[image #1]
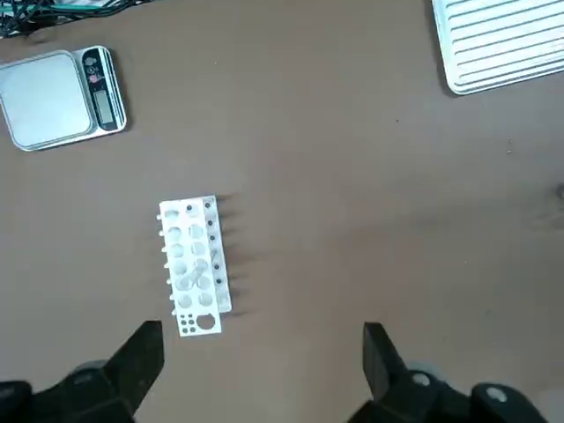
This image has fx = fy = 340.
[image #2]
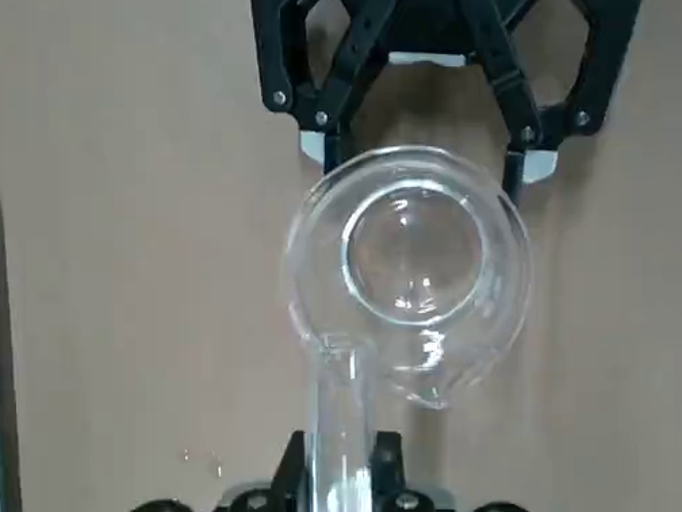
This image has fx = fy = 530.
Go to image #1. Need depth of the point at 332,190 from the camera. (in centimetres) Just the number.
62.2
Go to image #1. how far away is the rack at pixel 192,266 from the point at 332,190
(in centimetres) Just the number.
27.7
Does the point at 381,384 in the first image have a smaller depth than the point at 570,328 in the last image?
Yes.
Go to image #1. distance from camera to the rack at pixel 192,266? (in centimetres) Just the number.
54.9
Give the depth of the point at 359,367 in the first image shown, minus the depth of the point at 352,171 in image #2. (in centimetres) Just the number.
47.4
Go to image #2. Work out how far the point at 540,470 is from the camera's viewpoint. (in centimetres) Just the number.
25.3
